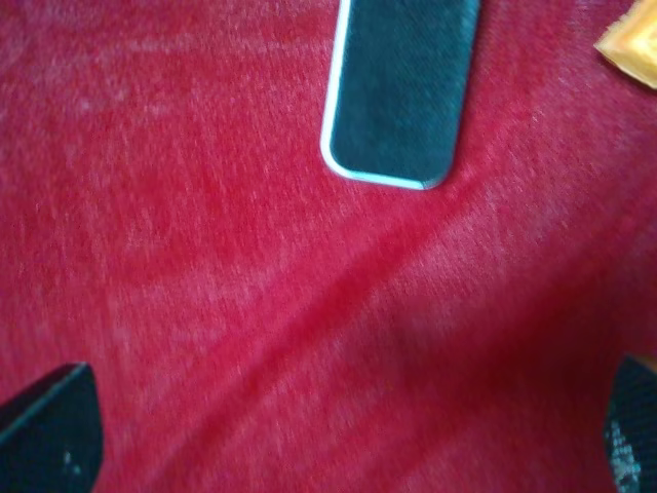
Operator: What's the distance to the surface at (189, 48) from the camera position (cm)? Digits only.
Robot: 29.0
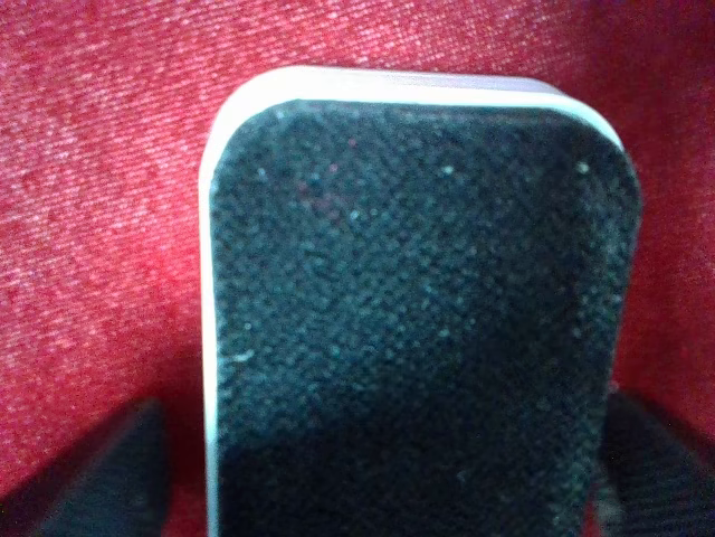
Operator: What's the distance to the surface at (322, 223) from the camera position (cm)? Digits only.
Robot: 8.5
